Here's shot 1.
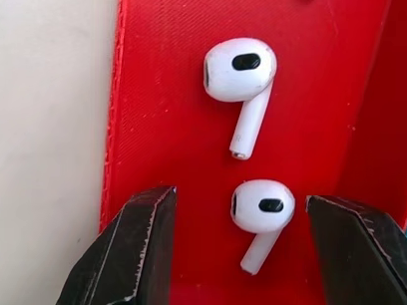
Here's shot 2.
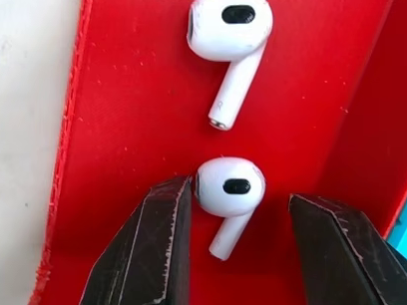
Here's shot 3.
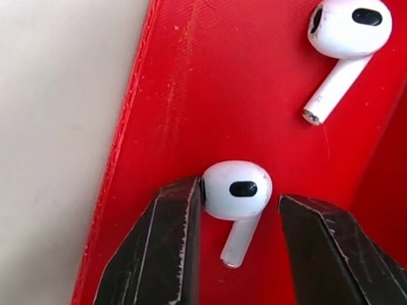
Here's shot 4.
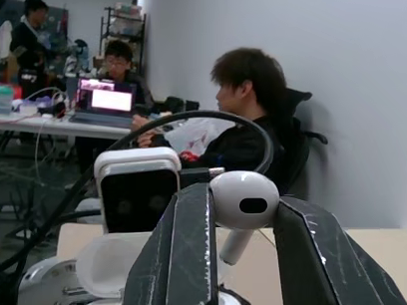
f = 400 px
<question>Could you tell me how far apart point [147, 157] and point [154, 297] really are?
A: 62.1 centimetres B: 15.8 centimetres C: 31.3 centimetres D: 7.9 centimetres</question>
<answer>B</answer>
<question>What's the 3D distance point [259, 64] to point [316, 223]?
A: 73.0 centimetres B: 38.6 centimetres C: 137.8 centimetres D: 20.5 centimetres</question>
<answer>C</answer>
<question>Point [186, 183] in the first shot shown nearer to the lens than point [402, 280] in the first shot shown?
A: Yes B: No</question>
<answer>B</answer>
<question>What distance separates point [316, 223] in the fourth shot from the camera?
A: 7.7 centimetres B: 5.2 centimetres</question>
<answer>A</answer>
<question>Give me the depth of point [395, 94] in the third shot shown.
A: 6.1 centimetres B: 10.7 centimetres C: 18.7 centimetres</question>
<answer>B</answer>
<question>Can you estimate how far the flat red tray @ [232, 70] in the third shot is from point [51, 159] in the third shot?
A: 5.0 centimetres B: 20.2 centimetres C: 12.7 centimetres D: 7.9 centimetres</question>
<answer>A</answer>
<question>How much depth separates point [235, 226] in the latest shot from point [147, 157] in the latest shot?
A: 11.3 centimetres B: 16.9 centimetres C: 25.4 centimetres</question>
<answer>A</answer>
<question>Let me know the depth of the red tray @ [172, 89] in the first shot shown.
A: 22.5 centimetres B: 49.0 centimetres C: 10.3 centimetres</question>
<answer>C</answer>
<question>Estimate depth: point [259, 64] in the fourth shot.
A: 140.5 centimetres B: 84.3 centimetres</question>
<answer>A</answer>
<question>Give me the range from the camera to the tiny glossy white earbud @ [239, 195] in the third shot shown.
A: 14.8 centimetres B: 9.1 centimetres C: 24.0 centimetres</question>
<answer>B</answer>
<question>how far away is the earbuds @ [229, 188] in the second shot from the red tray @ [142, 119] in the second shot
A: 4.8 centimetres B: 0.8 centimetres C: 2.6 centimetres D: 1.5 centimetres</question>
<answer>C</answer>
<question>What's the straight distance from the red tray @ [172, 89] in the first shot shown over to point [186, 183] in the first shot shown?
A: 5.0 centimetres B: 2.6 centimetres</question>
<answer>B</answer>
